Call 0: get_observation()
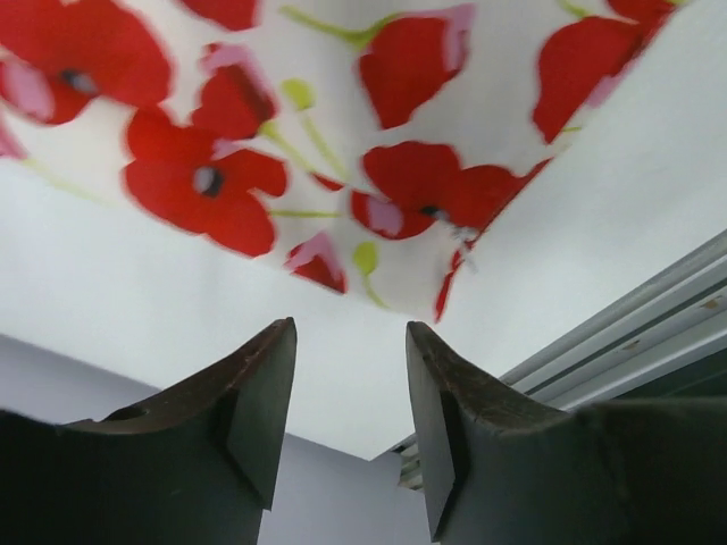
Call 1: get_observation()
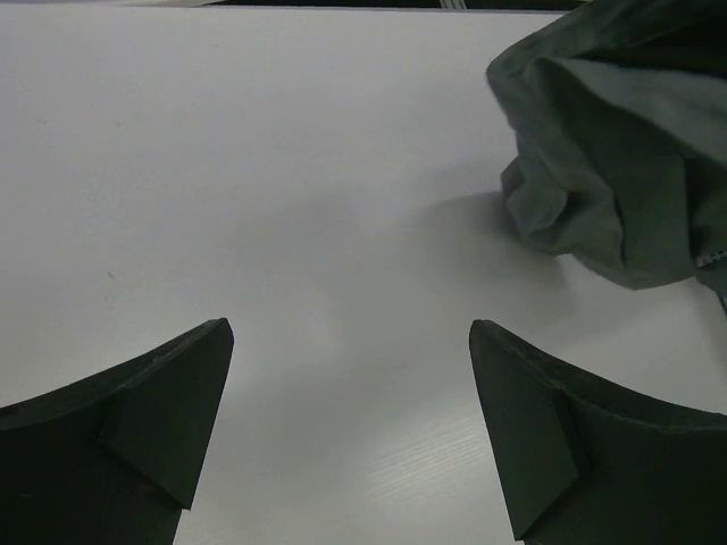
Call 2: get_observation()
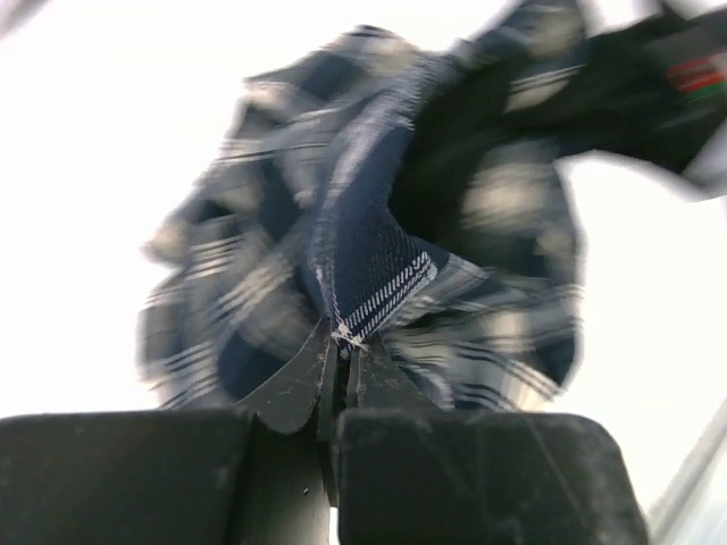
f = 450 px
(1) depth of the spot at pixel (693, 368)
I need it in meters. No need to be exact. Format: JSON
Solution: {"estimate_m": 0.43}
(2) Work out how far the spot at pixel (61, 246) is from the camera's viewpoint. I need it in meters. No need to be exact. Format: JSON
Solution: {"estimate_m": 0.37}
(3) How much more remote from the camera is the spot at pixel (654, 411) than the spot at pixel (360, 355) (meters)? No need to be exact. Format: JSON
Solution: {"estimate_m": 0.32}
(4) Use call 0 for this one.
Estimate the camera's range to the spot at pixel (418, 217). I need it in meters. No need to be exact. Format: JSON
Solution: {"estimate_m": 0.17}
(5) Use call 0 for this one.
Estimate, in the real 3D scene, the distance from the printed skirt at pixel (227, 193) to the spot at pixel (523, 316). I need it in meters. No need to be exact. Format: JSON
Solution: {"estimate_m": 0.14}
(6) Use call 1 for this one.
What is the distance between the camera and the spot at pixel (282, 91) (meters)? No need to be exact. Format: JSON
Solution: {"estimate_m": 0.51}
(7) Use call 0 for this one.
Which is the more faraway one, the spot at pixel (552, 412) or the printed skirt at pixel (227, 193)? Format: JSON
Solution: {"estimate": "printed skirt at pixel (227, 193)"}
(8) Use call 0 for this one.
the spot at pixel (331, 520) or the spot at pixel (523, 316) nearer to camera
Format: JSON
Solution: {"estimate": "spot at pixel (523, 316)"}
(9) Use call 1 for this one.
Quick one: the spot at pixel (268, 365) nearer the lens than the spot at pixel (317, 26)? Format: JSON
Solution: {"estimate": true}
